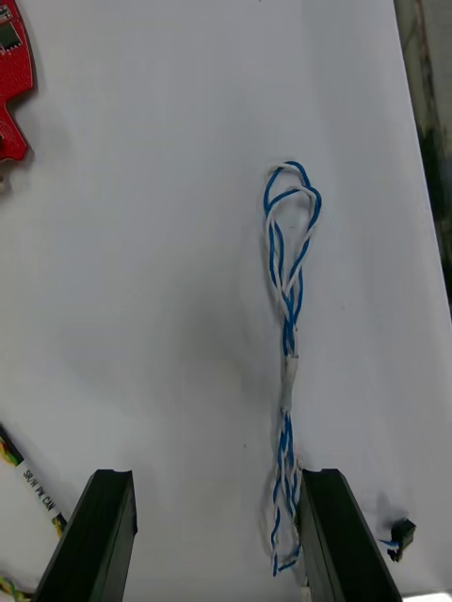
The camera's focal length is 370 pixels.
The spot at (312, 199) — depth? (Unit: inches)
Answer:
Seen from the camera, the spot at (312, 199) lies at a depth of 4.5in.
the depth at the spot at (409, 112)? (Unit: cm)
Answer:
The spot at (409, 112) has a depth from the camera of 10.6cm.
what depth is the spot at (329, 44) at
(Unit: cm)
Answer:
The spot at (329, 44) has a depth from the camera of 10.4cm.
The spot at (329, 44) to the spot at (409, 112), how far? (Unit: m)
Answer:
Measured in 3D, the distance from the spot at (329, 44) to the spot at (409, 112) is 0.030m.
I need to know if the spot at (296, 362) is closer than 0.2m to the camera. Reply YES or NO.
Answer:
YES
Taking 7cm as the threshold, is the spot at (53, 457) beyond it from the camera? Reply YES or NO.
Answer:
YES
